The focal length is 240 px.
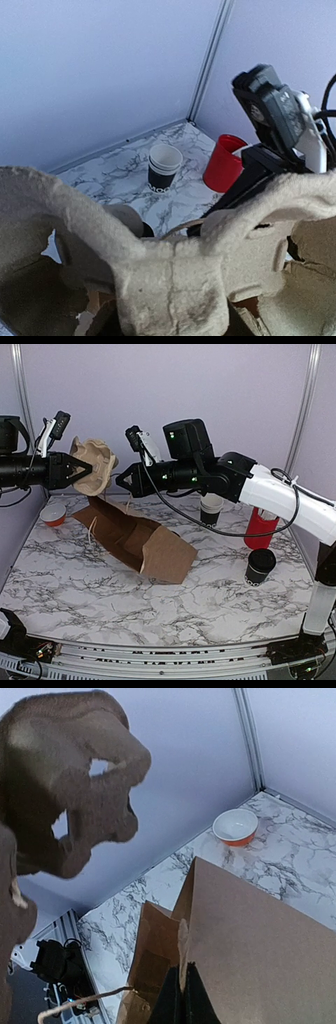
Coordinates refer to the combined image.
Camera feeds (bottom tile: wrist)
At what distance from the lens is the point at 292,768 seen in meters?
0.595

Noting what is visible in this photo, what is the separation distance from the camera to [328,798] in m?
0.536

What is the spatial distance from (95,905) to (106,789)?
67.4 cm

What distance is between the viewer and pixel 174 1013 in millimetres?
61

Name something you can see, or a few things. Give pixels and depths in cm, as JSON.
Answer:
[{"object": "cardboard tray", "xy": [45, 793], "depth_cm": 8.5}]

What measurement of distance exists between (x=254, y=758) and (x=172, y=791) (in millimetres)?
297

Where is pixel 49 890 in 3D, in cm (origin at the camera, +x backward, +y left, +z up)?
(-62.6, 33.4, -9.8)

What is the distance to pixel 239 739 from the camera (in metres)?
0.653

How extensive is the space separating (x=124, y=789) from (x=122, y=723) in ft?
0.139

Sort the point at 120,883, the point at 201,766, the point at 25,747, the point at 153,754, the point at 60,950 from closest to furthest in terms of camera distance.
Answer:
1. the point at 25,747
2. the point at 60,950
3. the point at 153,754
4. the point at 201,766
5. the point at 120,883

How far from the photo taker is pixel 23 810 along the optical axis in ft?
0.312

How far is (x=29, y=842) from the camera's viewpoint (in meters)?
0.106

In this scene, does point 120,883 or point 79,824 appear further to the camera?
point 120,883

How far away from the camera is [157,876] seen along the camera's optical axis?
0.649m

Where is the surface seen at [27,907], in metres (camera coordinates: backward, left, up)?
(-0.081, 0.055, -0.020)

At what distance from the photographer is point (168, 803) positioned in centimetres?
66.0

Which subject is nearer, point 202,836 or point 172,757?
point 172,757

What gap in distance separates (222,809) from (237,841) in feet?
0.756
